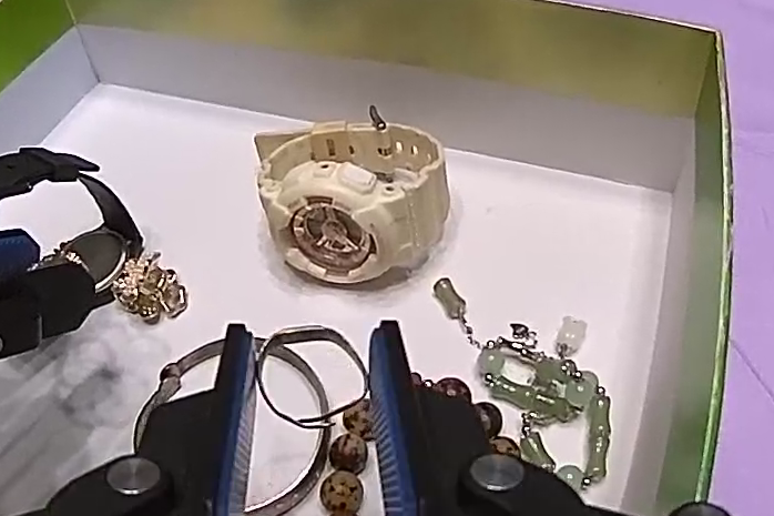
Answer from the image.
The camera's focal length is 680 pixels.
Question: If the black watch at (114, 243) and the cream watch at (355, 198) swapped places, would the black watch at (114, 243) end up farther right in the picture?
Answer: yes

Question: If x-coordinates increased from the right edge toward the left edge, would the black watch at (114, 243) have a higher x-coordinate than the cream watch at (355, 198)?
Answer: yes

